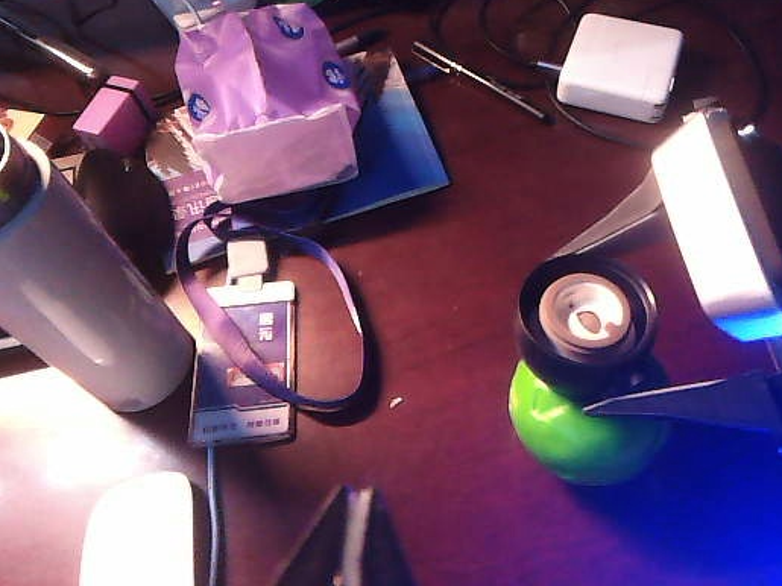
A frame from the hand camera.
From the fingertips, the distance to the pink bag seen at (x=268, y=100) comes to 37 centimetres.
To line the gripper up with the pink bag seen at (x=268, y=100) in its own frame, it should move 9 centimetres left and 6 centimetres down.
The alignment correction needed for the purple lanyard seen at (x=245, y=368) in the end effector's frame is 10 centimetres left and 20 centimetres down.
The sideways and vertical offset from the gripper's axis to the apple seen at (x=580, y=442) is 8 centimetres right and 17 centimetres down.
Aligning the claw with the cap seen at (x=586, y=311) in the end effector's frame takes 8 centimetres right and 11 centimetres down.
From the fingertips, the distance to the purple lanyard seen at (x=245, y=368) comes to 35 centimetres.
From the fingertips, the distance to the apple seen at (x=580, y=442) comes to 26 centimetres.
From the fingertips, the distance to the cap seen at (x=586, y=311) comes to 24 centimetres.
